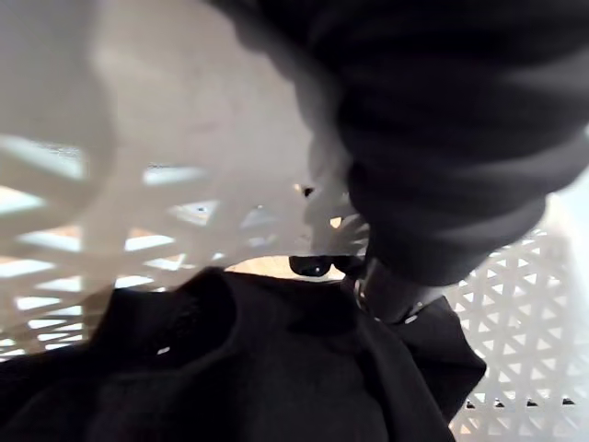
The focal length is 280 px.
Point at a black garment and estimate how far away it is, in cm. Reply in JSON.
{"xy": [269, 359], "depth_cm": 10.5}
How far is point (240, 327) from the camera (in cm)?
11.0
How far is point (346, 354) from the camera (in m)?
0.12
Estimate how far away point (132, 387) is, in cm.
9.1
